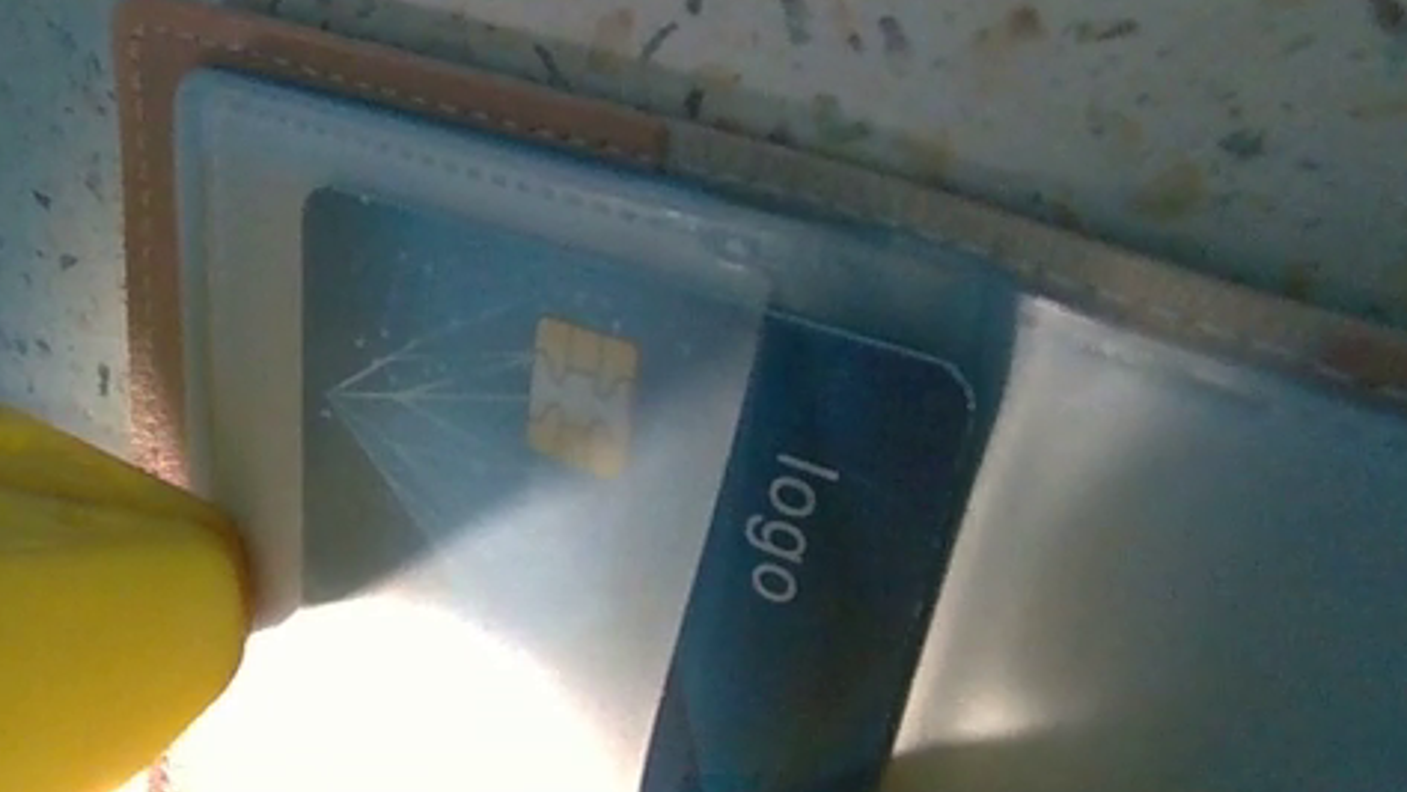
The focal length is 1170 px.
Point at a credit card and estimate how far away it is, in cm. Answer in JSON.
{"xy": [846, 483], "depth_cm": 8.1}
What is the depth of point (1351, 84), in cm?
6.2
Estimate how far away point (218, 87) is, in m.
0.10
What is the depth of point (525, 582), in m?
0.10
